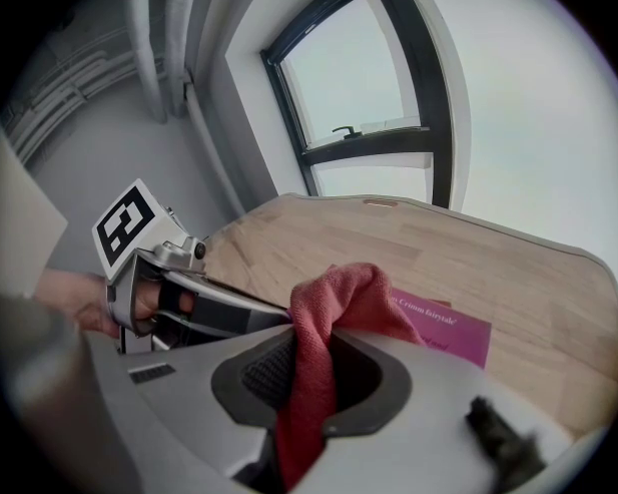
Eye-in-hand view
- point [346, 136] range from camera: 74.8 centimeters
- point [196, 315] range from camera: 9.0 centimeters
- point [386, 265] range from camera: 22.6 centimeters
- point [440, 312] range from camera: 9.1 centimeters
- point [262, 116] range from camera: 81.5 centimeters
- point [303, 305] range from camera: 9.7 centimeters
